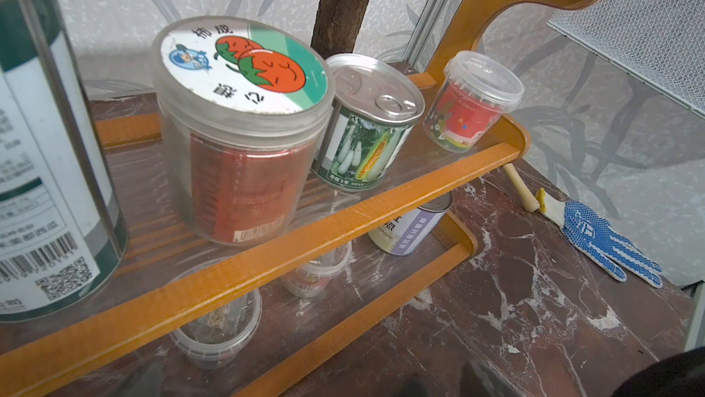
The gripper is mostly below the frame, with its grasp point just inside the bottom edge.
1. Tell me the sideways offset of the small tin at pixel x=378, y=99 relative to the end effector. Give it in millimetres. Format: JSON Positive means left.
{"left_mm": -47}
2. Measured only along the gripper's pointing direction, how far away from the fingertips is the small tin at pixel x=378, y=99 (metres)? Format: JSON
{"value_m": 0.151}
